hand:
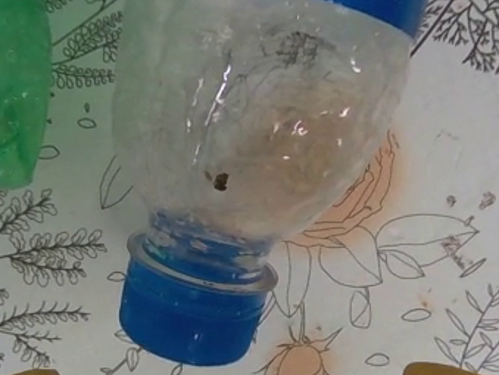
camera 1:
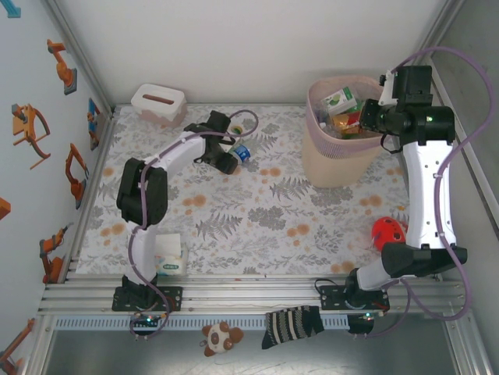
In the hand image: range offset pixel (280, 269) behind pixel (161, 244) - 1.5 in
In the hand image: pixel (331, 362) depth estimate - 6.1 in
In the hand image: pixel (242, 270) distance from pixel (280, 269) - 1.4 in
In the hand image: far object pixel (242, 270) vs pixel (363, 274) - pixel (363, 274)
